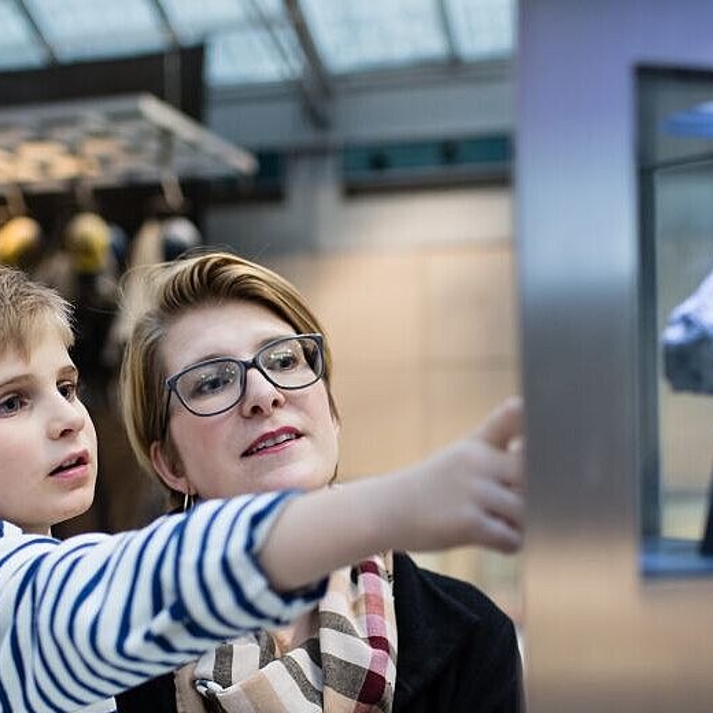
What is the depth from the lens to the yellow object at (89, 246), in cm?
488.7
